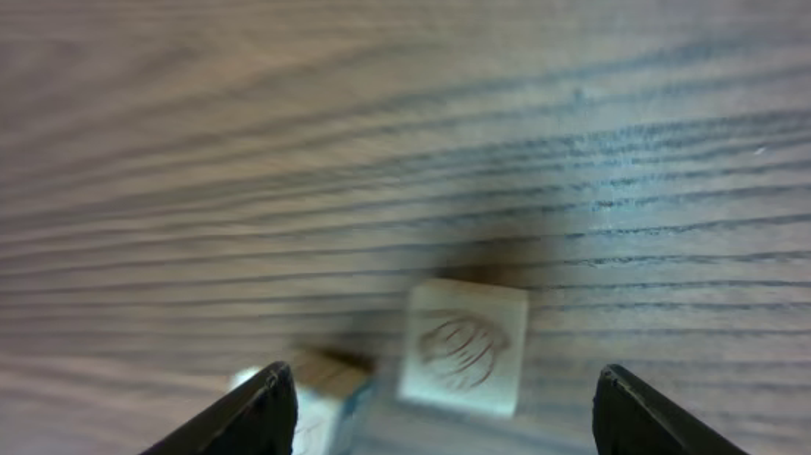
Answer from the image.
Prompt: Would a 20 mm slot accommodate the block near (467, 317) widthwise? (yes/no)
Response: no

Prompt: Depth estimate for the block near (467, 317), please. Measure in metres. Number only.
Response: 0.151

